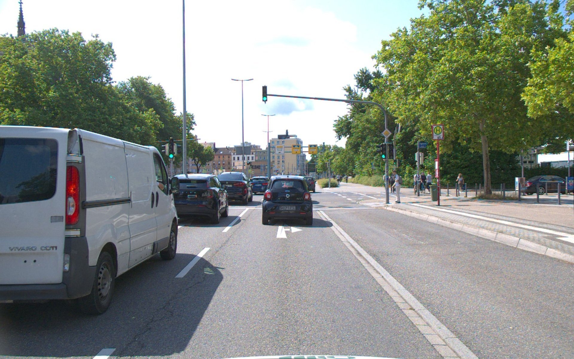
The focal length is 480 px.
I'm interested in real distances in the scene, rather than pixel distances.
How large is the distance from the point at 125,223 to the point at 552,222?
1032 cm

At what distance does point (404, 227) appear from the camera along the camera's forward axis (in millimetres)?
13551

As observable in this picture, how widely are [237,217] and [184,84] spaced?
15996mm

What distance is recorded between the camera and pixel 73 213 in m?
4.49

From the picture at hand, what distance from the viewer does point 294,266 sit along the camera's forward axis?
804 cm

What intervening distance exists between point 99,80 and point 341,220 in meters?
42.9

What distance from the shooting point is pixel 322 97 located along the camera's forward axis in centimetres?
2720

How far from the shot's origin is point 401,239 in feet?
36.6

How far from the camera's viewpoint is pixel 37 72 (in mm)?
51120

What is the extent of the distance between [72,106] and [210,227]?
125 ft

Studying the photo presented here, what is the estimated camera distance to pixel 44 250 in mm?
4399

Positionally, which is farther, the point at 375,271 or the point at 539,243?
the point at 539,243

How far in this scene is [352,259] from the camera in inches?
347

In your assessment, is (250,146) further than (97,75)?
Yes

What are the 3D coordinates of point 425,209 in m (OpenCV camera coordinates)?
(4.85, 1.12, 17.43)

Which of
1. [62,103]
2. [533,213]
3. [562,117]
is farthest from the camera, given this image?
[62,103]

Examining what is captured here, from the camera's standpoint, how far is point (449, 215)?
580 inches

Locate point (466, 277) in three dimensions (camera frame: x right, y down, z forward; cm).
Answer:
(252, 139, 696)

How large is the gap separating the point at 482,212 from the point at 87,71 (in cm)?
4930

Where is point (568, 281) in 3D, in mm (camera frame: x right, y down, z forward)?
(3726, 1348, 6501)

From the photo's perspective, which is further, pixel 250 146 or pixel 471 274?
pixel 250 146

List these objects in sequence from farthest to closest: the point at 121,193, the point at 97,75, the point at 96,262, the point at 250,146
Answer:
the point at 250,146, the point at 97,75, the point at 121,193, the point at 96,262

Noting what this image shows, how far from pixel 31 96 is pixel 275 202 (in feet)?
132
